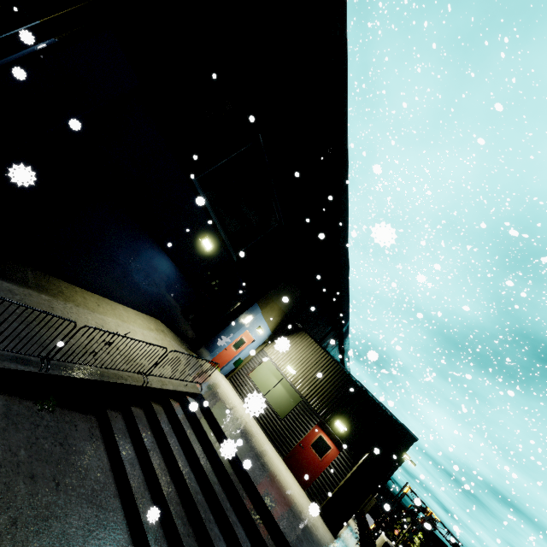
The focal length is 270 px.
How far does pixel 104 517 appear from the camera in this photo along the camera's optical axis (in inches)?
172

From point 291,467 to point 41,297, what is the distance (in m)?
11.9

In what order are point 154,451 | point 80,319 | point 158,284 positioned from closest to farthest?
point 154,451 < point 80,319 < point 158,284

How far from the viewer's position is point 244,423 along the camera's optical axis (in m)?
10.9

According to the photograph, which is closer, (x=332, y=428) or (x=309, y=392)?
(x=332, y=428)

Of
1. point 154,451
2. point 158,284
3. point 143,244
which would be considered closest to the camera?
point 154,451

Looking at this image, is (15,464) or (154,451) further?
(154,451)

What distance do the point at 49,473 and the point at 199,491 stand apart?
3064mm

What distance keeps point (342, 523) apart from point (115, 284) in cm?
1225

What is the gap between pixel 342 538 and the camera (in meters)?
12.0

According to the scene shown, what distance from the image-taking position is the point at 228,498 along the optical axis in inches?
244

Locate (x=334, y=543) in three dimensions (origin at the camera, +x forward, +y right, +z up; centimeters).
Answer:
(988, 221, -974)

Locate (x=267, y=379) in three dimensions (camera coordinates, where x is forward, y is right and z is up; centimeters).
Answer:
(1488, -30, -579)

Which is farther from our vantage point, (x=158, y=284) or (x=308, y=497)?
(x=308, y=497)

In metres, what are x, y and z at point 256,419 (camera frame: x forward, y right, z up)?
(13.73, -0.84, -7.31)

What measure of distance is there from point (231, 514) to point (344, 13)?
40.5 ft

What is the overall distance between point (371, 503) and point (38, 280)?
45217 mm

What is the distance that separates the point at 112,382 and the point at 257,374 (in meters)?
10.3

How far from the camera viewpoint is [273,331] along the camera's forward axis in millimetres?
15875

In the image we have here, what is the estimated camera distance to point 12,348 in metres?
4.30

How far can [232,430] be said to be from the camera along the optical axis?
8477 mm

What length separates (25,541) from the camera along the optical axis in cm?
322

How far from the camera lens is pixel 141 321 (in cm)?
907
